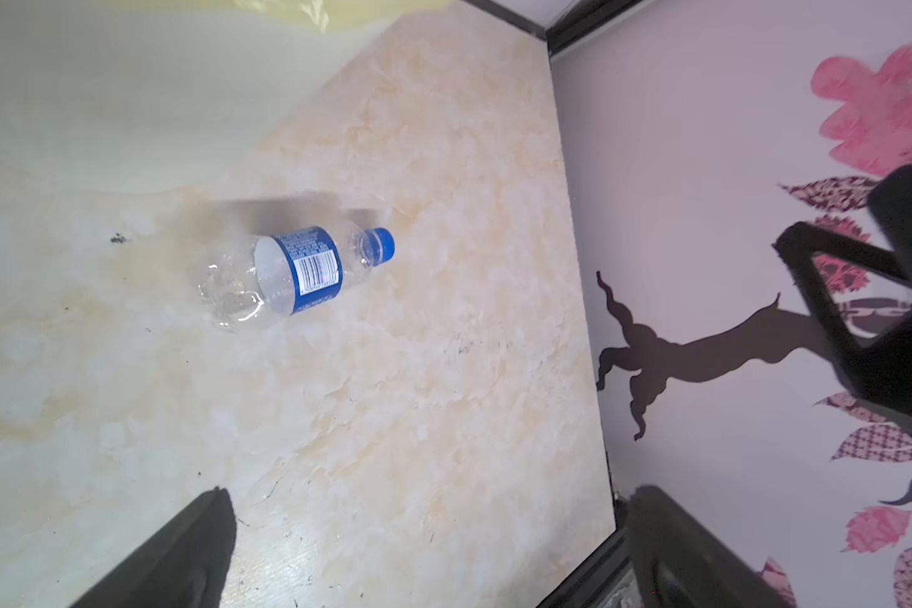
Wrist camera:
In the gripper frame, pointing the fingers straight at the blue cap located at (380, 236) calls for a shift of 37 mm left and 50 mm down.
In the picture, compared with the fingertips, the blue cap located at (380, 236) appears higher.
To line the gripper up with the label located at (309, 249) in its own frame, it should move 82 mm left and 34 mm down.
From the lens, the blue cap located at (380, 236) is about 370 mm away.
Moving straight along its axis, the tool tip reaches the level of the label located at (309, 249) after 221 mm.
